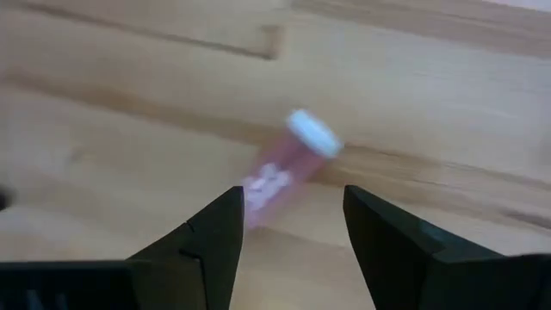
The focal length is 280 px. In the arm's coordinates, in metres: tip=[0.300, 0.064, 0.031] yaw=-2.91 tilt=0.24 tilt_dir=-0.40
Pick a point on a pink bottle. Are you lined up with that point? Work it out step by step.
Pink bottle: at (308, 145)
Where the gripper would land: (307, 172)
Offset right in the image ≈ 0.001 m
Offset up in the image ≈ 0.016 m
Image right, in the arm's axes = (cos(yaw), sin(yaw)) = (cos(-2.91), sin(-2.91)) = (-0.973, -0.230)
Image up, in the arm's axes = (-sin(yaw), cos(yaw)) = (0.230, -0.973)
Move = offset right × image right + offset up × image up = 0.001 × (-0.973, -0.230) + 0.016 × (0.230, -0.973) = (0.003, -0.016) m
New position = tip + move = (0.300, 0.064) + (0.003, -0.016) = (0.303, 0.048) m
Length of the move = √(0.003² + (-0.016)²) = 0.016 m
Lined up (within 0.02 m)? 0.016 < 0.02, so yes
